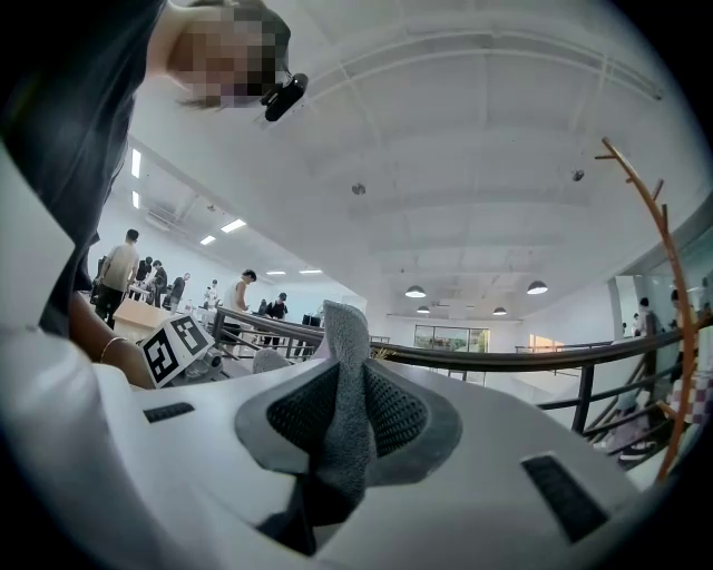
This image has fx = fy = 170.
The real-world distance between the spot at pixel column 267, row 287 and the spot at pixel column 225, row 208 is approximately 5.12 m.
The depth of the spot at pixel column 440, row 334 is 6.44 m.
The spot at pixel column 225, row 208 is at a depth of 1.79 m.
